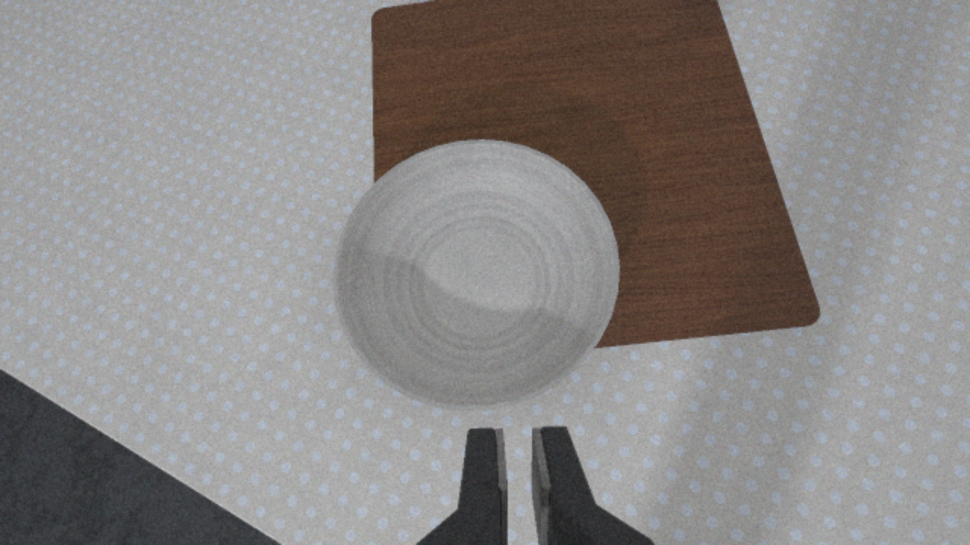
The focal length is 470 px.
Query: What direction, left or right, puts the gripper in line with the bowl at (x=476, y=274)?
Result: I'm going with left.
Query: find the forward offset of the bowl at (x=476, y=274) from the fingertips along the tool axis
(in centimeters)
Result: 21.8 cm more.
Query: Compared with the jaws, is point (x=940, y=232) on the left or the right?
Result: Hmm, right.
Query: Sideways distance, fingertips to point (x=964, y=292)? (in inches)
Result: Approximately 12.7 in right.
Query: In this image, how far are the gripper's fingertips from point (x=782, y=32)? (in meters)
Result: About 0.446 m from point (x=782, y=32).
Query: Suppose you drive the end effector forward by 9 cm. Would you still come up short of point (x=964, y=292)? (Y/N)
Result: Y
